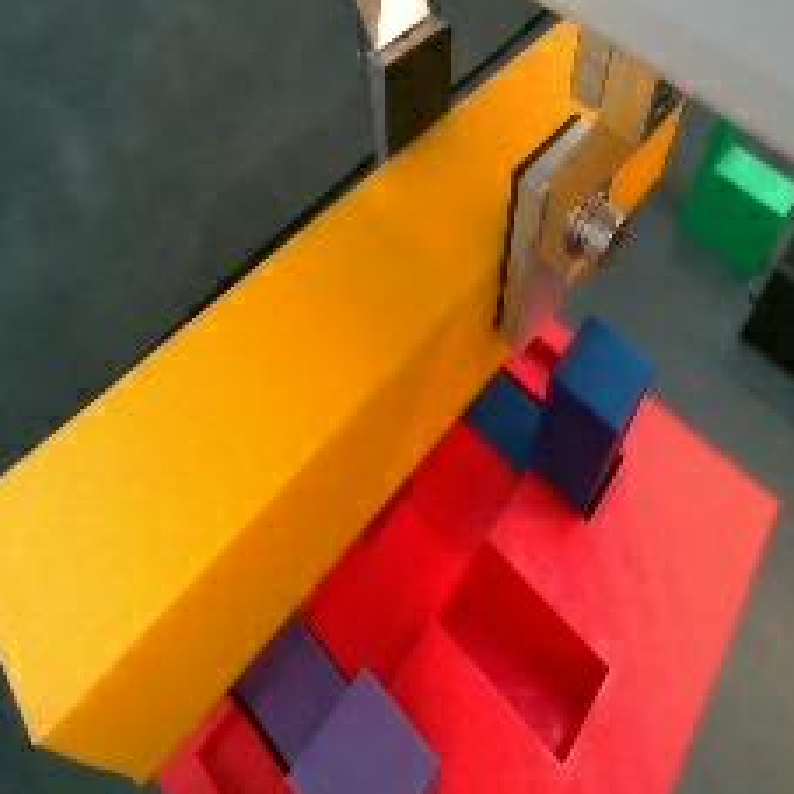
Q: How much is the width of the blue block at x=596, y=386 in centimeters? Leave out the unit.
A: 3.1
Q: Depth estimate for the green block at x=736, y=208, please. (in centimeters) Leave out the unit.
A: 36.8
